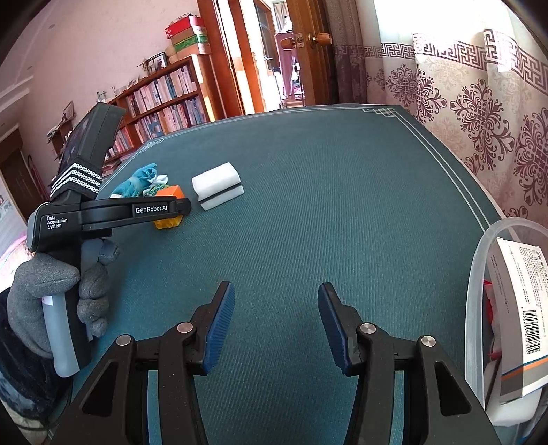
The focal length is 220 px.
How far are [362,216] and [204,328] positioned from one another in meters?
0.163

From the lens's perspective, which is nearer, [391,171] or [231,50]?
[391,171]

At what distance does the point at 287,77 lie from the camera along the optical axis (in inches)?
92.60

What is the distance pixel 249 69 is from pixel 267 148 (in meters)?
2.268

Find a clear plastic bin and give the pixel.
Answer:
(484, 273)

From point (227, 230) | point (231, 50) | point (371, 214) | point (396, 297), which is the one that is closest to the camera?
point (396, 297)

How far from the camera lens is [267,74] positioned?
249.6 cm

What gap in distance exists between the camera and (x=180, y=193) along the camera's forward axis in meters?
0.236

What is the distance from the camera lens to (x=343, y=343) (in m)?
0.069

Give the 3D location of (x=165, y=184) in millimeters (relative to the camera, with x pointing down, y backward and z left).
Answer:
(-64, -319, 178)

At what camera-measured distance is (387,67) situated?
46.8cm

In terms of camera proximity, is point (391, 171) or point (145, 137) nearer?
point (391, 171)

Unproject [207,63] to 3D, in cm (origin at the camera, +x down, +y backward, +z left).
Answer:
(-111.4, -114.1, 46.2)

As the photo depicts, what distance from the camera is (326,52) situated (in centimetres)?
73.1

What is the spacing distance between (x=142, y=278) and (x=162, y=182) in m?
0.183

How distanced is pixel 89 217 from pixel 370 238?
0.701 ft

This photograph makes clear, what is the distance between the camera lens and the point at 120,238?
0.790 ft

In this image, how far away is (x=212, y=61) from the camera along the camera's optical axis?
1175mm
